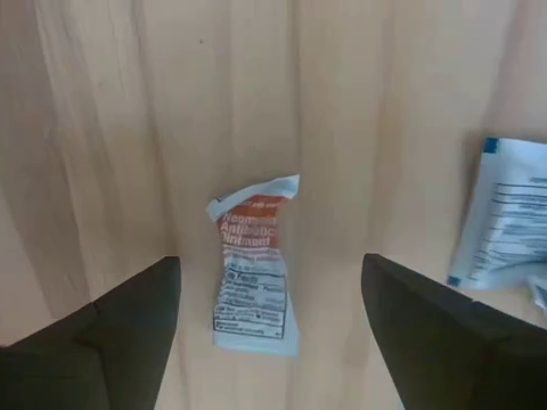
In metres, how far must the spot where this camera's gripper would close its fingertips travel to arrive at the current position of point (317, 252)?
0.014

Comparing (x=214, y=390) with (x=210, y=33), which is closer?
(x=210, y=33)

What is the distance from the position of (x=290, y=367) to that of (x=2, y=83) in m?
0.123

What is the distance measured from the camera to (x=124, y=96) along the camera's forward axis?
0.092m

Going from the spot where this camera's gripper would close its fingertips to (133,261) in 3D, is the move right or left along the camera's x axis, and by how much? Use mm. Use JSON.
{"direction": "left", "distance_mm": 43}

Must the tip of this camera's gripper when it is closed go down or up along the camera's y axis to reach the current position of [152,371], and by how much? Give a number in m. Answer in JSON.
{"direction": "down", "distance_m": 0.018}

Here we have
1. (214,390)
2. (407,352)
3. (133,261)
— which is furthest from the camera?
(214,390)

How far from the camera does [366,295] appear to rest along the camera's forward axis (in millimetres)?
106

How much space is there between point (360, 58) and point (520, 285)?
0.306ft

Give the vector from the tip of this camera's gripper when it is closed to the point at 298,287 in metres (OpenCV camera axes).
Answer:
(0.007, 0.007, 0.010)

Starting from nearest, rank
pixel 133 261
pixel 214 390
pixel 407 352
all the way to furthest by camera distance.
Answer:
pixel 407 352
pixel 133 261
pixel 214 390

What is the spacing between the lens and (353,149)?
4.13 inches

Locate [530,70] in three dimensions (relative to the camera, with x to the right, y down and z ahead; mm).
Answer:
(68, -36, 103)

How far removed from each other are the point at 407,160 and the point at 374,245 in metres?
0.028

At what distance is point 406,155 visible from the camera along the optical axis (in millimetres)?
107

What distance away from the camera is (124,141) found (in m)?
0.096

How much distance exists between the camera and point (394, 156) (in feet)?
0.351

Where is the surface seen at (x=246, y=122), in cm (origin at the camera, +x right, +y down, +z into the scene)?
(-0.7, -2.2, 9.8)

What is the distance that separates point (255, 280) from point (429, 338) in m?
0.047

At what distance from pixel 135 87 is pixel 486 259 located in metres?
0.113

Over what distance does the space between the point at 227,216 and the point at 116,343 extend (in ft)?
0.161

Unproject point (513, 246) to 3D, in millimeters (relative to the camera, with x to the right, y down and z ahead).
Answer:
(70, 12, 114)

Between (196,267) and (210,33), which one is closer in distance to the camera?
(210,33)

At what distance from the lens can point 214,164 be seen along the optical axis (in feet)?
0.332

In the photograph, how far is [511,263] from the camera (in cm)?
11.7

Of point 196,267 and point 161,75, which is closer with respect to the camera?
point 161,75

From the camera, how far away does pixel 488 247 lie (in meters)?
0.115
